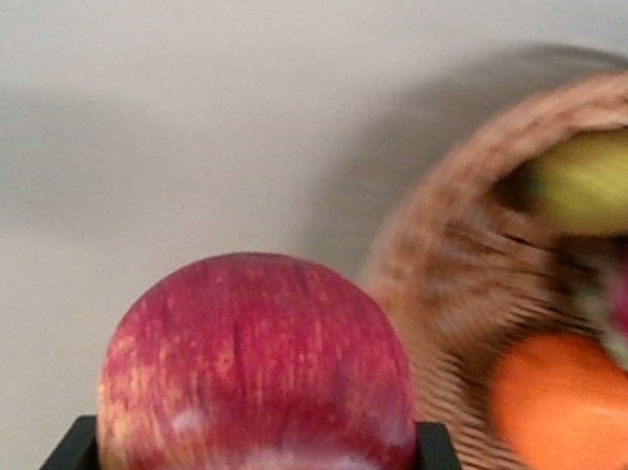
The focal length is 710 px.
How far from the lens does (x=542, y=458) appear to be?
0.347 meters

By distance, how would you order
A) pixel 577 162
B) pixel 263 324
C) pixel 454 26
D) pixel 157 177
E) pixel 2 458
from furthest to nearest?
pixel 2 458 → pixel 157 177 → pixel 454 26 → pixel 577 162 → pixel 263 324

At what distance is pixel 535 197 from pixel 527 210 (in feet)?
0.044

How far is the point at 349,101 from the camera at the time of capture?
0.344 meters

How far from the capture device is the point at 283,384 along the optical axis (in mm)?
131

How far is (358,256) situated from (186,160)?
103mm

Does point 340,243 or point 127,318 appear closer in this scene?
point 127,318

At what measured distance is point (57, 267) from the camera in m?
0.380

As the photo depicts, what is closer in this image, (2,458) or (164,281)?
(164,281)

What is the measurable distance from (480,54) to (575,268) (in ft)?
0.400

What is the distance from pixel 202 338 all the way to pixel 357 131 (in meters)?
0.230

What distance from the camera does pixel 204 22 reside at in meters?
0.327

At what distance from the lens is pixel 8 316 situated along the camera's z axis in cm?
39.2

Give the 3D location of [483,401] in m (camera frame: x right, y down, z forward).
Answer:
(0.092, 0.090, 0.391)

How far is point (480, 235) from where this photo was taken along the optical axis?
0.355 m

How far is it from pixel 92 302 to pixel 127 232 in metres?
0.048

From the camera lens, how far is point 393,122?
34.9 centimetres

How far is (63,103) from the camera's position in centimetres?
34.2

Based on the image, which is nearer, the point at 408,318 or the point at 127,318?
the point at 127,318

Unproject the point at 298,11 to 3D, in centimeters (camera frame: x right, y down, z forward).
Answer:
(-0.7, -10.3, 32.6)

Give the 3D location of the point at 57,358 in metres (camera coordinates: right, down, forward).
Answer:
(-0.146, 0.070, 0.405)

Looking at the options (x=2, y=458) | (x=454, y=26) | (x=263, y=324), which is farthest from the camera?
(x=2, y=458)

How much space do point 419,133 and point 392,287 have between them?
0.084 metres
